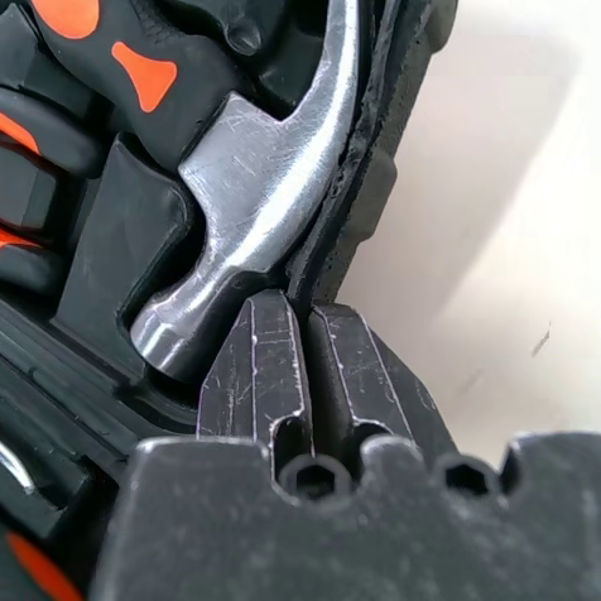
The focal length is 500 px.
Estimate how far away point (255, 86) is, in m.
0.114
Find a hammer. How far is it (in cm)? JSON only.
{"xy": [260, 210], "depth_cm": 10.8}
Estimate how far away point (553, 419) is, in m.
0.116
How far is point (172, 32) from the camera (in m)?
0.116
